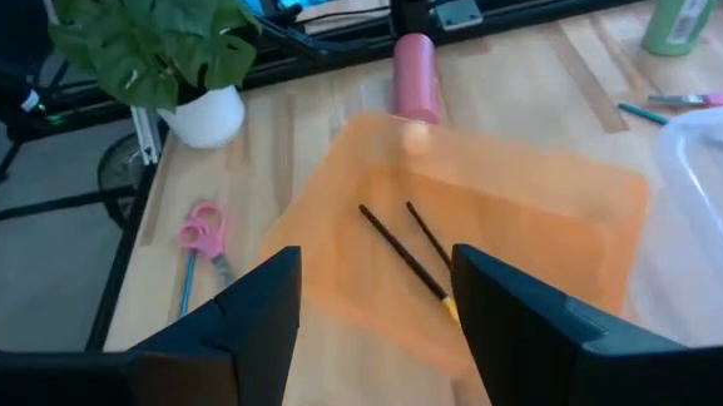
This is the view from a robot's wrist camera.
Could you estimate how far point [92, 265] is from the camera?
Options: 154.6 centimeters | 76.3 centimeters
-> 154.6 centimeters
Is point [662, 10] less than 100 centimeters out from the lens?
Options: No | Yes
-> Yes
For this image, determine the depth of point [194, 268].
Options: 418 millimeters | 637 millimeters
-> 418 millimeters
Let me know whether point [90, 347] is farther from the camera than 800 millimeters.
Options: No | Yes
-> No
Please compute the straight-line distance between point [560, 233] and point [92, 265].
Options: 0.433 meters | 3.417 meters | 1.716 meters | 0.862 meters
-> 1.716 meters
